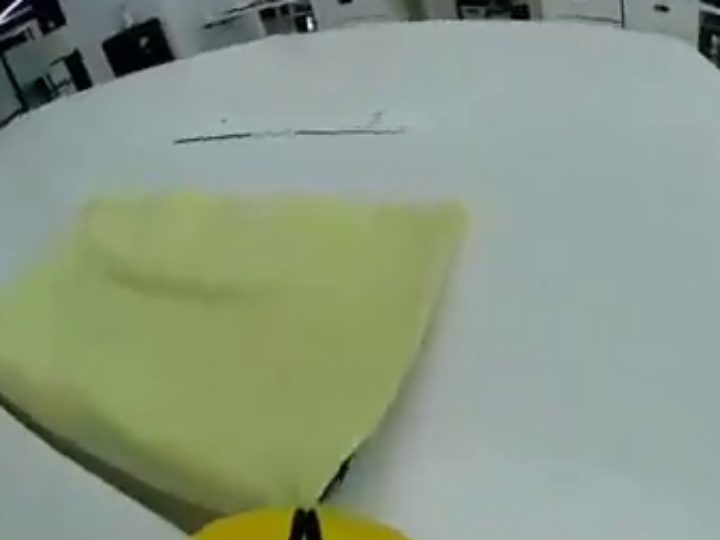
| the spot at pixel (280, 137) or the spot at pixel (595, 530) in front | the spot at pixel (595, 530) |
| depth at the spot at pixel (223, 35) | 2733 millimeters |
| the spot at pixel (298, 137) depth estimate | 425 millimeters |
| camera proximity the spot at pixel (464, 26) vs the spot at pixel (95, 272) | the spot at pixel (95, 272) |
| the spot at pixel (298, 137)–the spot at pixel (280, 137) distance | 20 millimeters |
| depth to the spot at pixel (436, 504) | 151 millimeters |
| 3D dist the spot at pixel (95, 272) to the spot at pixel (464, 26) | 748 millimeters |
